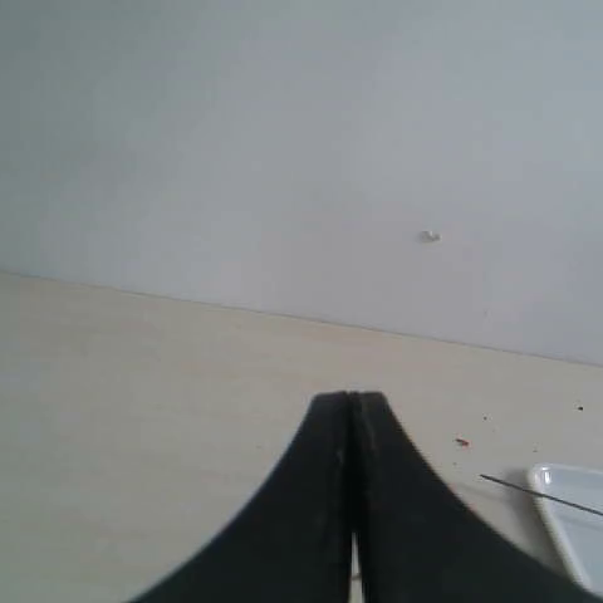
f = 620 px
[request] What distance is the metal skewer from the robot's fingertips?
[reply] About 419 mm
